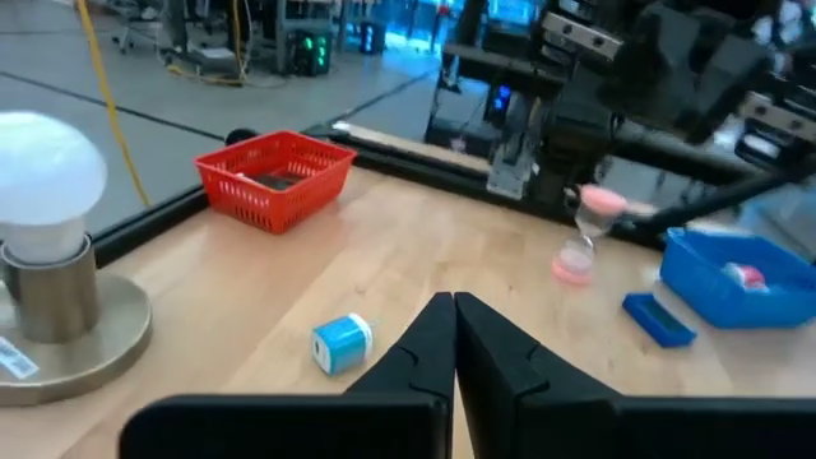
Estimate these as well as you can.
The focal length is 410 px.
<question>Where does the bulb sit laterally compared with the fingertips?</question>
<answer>About 18.2 cm left, I think.</answer>
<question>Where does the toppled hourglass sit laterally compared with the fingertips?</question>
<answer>About 17.6 cm right, I think.</answer>
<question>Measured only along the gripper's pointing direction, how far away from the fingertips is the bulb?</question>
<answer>Roughly 9.8 cm ahead of the tips.</answer>
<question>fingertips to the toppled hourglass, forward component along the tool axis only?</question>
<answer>29.1 cm from the fingertips.</answer>
